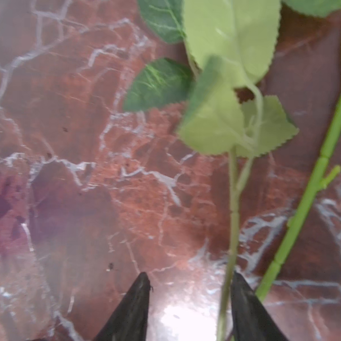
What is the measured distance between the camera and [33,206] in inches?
7.46

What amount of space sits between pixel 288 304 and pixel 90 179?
0.508 ft

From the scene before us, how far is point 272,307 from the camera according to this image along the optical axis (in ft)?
0.328

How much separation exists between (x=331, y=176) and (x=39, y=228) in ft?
0.740

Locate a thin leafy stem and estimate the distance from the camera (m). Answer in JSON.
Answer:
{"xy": [233, 212], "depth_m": 0.110}

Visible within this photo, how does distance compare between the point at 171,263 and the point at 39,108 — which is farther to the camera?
the point at 39,108

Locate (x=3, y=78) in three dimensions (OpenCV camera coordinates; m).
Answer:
(-0.173, -0.090, 0.218)

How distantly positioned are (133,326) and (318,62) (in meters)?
0.143

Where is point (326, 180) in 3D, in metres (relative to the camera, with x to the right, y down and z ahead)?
(0.080, 0.005, 0.091)

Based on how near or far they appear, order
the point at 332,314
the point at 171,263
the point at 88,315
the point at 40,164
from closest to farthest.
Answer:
the point at 332,314, the point at 171,263, the point at 88,315, the point at 40,164

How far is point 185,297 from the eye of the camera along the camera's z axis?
12.2 centimetres

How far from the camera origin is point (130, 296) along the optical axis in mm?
79

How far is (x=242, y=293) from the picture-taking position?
0.075m

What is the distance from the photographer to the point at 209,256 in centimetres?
11.6

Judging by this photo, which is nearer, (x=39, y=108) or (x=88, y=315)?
(x=88, y=315)

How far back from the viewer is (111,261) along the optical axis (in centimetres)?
14.9

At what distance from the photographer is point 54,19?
18.7cm

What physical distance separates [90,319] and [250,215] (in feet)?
0.479
